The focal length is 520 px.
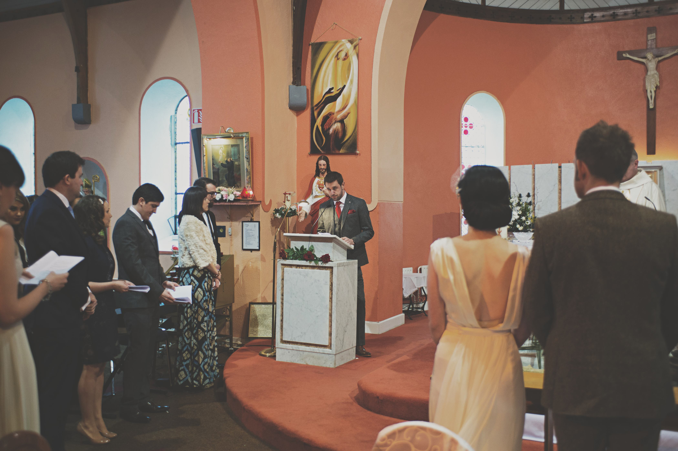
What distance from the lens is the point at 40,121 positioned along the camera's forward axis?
9102 mm

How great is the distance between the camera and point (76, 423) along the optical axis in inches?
158

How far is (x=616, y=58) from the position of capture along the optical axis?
9352 millimetres

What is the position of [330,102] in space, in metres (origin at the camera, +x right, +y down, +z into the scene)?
(-0.11, -1.60, 6.82)

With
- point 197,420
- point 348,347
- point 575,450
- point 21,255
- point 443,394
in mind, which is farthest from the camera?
point 348,347

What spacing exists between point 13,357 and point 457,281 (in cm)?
182

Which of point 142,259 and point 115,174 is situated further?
point 115,174

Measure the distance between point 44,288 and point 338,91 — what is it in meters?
5.03

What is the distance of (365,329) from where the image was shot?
654 centimetres

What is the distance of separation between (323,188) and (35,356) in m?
3.84

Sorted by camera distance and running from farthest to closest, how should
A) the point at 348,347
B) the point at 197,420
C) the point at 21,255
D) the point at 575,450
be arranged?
the point at 348,347 > the point at 197,420 > the point at 21,255 > the point at 575,450

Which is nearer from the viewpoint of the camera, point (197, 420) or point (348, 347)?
point (197, 420)

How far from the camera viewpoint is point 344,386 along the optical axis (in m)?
4.42

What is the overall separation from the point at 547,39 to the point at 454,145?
8.47ft

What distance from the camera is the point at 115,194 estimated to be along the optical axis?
871 centimetres

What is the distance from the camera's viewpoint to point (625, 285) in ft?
5.28

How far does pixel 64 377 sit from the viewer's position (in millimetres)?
2795

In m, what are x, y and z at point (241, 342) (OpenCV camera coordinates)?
(-1.19, 1.43, 6.40)

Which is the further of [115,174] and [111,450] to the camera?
[115,174]

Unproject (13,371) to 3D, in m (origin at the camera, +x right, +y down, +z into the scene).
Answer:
(-1.33, 0.59, 2.14)

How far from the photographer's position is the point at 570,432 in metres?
1.70

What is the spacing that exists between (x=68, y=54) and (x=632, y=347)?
9792 millimetres

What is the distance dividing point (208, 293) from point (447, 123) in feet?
19.6
